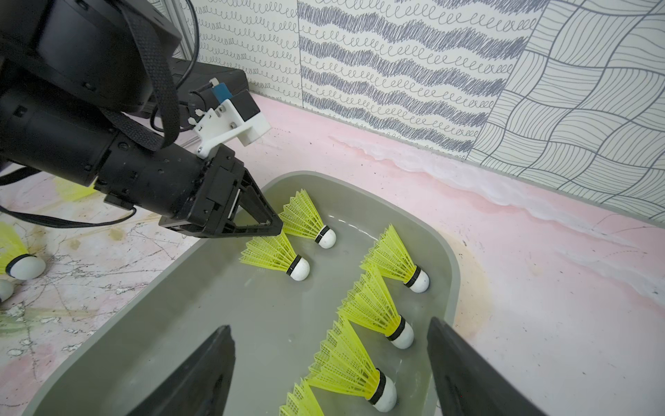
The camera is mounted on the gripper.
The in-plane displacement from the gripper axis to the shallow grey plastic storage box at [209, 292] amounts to 146 millimeters to the left and 125 millimeters down.
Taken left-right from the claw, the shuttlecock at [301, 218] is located 39 millimeters to the left.
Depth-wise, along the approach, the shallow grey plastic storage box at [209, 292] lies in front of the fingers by 141 millimeters.
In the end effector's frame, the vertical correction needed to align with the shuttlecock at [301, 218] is 66 millimeters down.
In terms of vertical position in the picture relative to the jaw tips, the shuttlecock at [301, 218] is further up.
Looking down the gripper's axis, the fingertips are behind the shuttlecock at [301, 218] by 203 millimeters.
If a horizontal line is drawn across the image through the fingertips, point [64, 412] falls below it.
